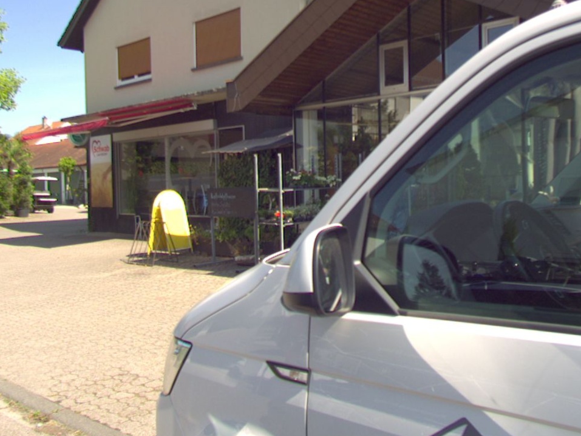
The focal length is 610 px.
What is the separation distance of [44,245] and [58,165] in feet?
146

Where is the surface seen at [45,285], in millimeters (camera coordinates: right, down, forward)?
(-4229, 1120, 10715)

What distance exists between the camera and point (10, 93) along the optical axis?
73.7 ft

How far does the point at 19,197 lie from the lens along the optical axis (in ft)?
94.4

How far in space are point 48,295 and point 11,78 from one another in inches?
623

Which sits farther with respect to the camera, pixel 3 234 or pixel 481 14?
pixel 3 234

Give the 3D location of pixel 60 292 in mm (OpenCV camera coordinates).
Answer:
(-3617, 1135, 9739)

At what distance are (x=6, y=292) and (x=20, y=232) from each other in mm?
15630

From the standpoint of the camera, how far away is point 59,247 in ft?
57.8

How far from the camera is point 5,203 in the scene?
27.8m

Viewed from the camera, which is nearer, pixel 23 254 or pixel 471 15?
pixel 471 15

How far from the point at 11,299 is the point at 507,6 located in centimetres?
961

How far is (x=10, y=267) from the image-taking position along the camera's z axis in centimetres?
1359

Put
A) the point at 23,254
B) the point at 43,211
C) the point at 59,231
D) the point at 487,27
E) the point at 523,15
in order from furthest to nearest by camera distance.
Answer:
the point at 43,211, the point at 59,231, the point at 23,254, the point at 487,27, the point at 523,15

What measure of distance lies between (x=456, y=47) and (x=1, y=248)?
769 inches

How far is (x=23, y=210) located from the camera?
28.6 m

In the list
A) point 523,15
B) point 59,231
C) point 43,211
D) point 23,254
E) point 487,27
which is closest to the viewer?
point 523,15

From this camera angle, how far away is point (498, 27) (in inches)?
44.9

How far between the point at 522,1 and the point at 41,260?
48.2 ft

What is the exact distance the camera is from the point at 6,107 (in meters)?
22.7

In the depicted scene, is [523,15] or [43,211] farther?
[43,211]

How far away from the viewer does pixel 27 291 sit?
1024 centimetres

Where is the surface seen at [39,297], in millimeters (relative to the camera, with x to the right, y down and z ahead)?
(-3808, 1156, 9410)
